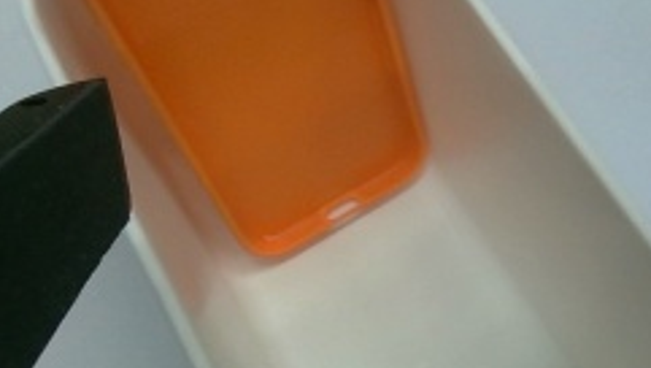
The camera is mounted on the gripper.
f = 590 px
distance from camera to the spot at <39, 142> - 74 mm
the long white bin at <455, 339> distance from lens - 203 mm
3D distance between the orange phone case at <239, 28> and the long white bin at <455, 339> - 125 mm
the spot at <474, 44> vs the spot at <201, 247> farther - the spot at <201, 247>
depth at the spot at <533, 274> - 195 mm
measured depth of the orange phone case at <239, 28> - 167 mm
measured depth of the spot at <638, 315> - 146 mm
